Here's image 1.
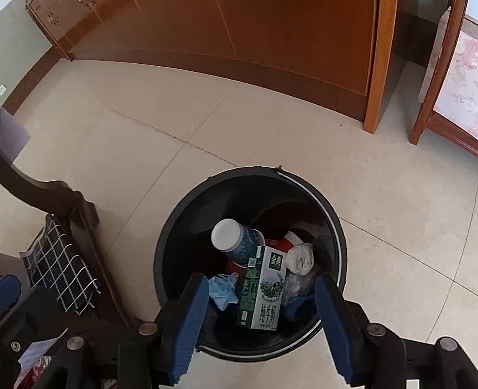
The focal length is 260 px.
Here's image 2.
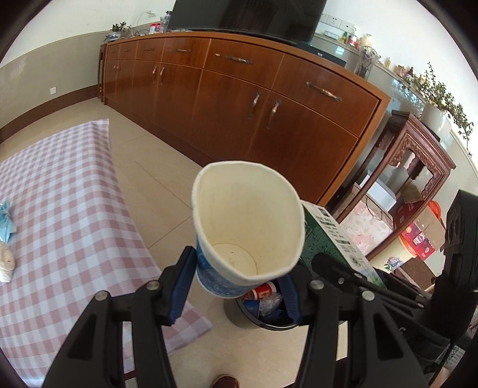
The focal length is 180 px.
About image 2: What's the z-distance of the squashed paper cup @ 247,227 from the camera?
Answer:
roughly 124 mm
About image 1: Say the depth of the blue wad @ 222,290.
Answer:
roughly 412 mm
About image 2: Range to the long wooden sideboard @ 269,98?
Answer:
roughly 626 mm
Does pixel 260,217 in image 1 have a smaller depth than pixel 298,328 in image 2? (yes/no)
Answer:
yes
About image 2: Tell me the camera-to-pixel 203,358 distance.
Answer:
roughly 411 mm
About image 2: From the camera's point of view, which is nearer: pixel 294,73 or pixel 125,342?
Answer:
pixel 125,342
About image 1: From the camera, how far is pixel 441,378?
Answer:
roughly 40 mm
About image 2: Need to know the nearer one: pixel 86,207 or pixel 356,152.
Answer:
pixel 86,207
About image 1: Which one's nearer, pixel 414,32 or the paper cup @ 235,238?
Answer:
the paper cup @ 235,238
